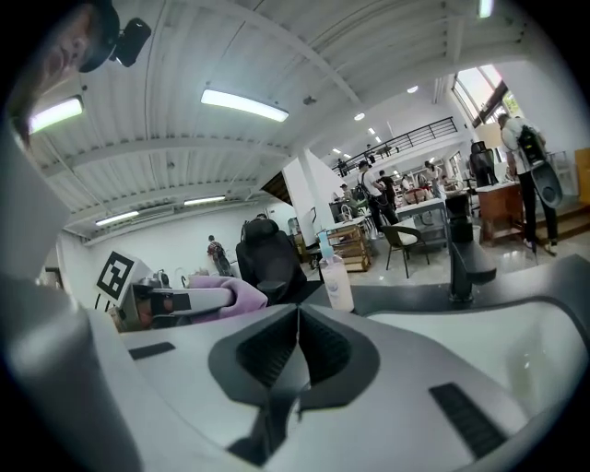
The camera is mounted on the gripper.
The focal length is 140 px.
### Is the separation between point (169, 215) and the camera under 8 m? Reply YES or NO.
YES

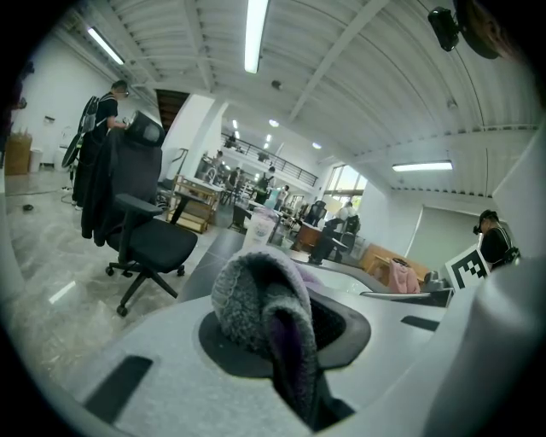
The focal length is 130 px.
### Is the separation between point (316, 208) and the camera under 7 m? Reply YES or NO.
YES

